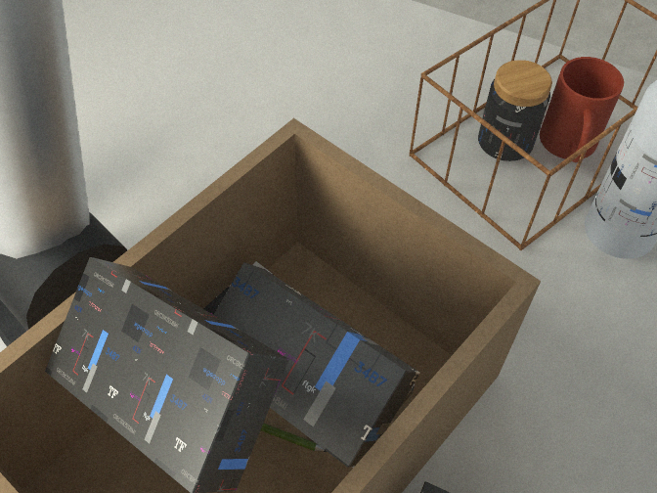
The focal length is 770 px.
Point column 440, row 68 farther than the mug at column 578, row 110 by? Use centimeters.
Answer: 14.5 cm
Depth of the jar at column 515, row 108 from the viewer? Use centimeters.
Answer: 82.3 cm
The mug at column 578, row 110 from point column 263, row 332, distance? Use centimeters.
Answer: 43.7 cm
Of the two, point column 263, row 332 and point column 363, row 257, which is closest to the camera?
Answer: point column 263, row 332
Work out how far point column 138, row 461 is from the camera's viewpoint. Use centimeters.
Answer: 68.4 cm
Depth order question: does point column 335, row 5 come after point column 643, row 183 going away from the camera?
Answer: yes
